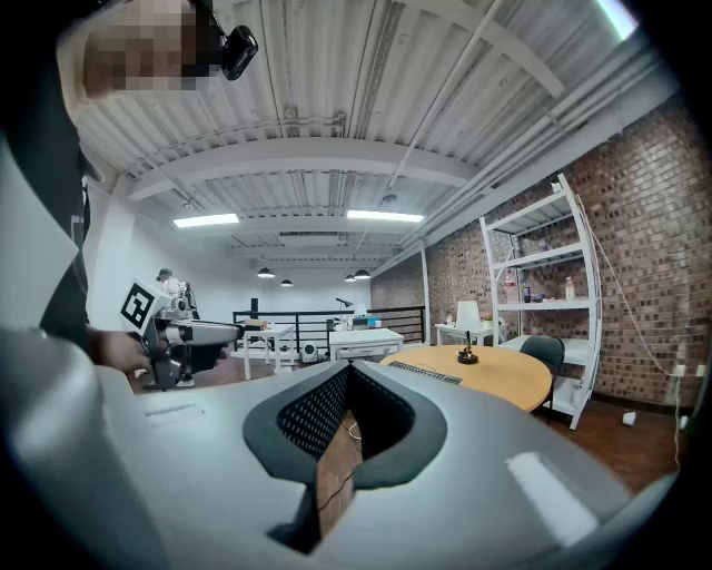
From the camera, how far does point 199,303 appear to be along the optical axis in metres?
3.335

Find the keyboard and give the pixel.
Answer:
(424, 372)

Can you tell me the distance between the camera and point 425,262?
377.7cm

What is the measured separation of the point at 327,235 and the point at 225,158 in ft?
8.763

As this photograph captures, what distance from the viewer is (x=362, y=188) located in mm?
2608

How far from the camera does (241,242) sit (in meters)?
4.309

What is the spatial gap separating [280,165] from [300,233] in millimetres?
2314

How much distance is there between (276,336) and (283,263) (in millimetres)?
3366

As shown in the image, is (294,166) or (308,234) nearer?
(294,166)

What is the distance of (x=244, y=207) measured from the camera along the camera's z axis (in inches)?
110.02

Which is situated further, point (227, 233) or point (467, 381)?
point (227, 233)

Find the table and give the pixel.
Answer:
(505,376)

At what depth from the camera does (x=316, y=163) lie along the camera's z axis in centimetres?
160.0

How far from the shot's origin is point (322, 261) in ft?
16.971

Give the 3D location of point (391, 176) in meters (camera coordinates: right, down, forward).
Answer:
(0.557, -1.548, 2.303)

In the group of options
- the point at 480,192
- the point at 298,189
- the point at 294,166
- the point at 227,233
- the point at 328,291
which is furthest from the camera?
the point at 328,291

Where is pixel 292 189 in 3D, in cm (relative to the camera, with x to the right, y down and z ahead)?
(-103.6, -146.2, 250.6)

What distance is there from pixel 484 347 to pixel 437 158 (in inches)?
86.98

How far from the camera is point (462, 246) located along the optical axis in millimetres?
2712
